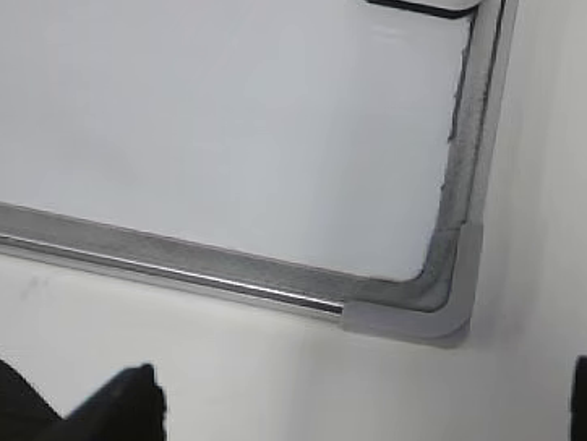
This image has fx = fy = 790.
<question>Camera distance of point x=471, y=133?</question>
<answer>31.0 centimeters, roughly.</answer>
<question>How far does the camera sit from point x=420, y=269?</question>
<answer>Close to 29.3 centimeters.</answer>
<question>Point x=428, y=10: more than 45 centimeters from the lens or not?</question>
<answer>No</answer>
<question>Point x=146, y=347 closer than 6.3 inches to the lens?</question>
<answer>No</answer>
